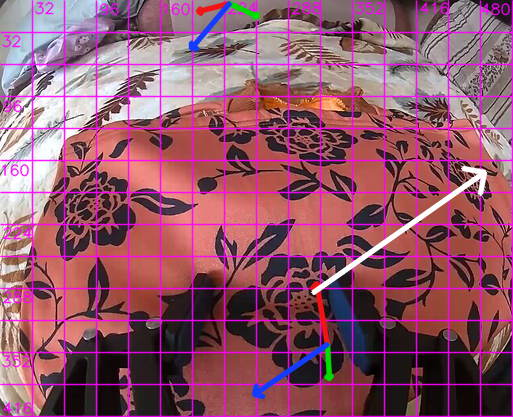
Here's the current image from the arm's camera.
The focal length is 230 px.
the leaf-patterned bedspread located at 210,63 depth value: 28.3 cm
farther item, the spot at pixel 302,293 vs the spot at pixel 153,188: the spot at pixel 153,188
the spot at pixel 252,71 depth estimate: 27.5 cm
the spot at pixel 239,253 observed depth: 11.3 cm
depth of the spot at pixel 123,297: 9.7 cm
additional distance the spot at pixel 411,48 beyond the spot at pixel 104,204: 29.7 cm
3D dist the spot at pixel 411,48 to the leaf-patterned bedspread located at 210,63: 59.1 cm
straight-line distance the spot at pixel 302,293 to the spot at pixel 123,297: 9.0 cm
